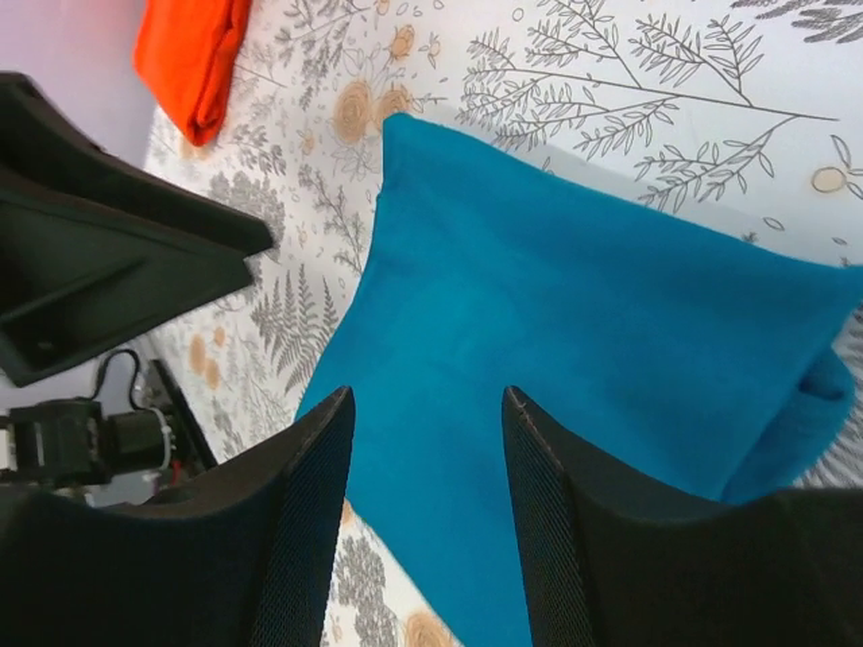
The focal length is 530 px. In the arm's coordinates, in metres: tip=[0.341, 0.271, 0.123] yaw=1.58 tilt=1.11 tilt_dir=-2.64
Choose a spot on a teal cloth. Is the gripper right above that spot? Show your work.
Teal cloth: at (672, 340)
Where the gripper would land: (574, 384)
Error right in the picture ≈ 0.037 m
Error up in the picture ≈ 0.018 m
Picture right, in the arm's axes = (cos(yaw), sin(yaw)) = (cos(1.58), sin(1.58)) = (-0.009, 1.000)
Picture up, in the arm's axes = (-sin(yaw), cos(yaw)) = (-1.000, -0.009)
Move = error right * picture right + error up * picture up = 0.037 * (-0.009, 1.000) + 0.018 * (-1.000, -0.009) = (-0.018, 0.037) m
Target = tip + move = (0.341, 0.271) + (-0.018, 0.037) = (0.323, 0.308) m
Length of the move = sqrt((-0.018)^2 + 0.037^2) = 0.041 m
Lined up (within 0.02 m)? 0.041 >= 0.02, so no
